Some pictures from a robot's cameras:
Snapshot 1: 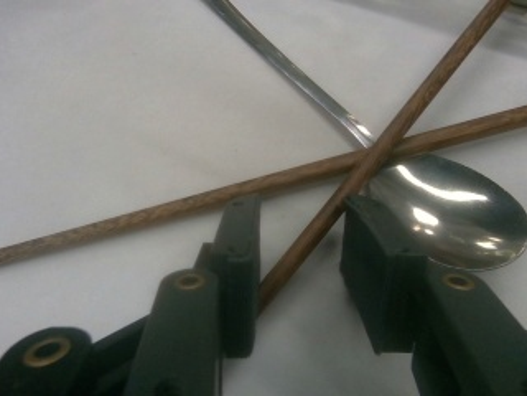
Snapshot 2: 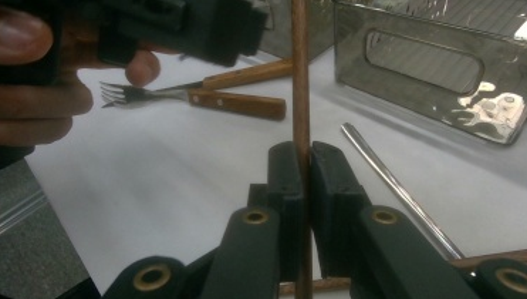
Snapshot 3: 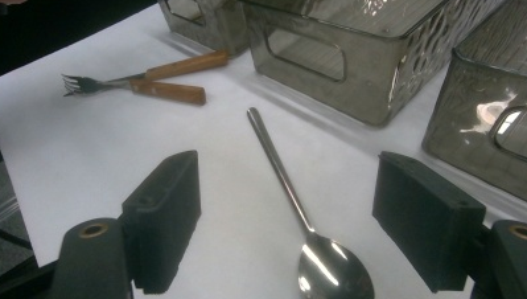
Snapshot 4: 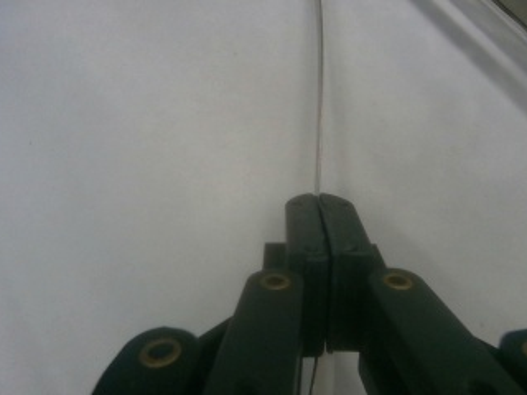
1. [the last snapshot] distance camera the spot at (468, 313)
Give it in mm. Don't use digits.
one hundred seven millimetres
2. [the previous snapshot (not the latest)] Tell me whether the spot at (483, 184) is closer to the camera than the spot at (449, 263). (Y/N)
N
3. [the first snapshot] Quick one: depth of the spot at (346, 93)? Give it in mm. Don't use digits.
one hundred forty-four millimetres
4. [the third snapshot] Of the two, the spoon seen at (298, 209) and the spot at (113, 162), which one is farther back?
the spot at (113, 162)
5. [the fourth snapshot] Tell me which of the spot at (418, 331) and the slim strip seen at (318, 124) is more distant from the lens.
the slim strip seen at (318, 124)
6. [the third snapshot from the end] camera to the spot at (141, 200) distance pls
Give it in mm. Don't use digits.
two hundred twenty-eight millimetres
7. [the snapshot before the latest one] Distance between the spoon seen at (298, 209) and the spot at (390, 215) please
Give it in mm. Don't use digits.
one hundred one millimetres
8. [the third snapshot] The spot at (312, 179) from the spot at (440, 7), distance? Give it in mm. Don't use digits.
one hundred thirty-nine millimetres
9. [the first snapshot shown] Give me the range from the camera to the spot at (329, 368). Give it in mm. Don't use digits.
ninety-six millimetres
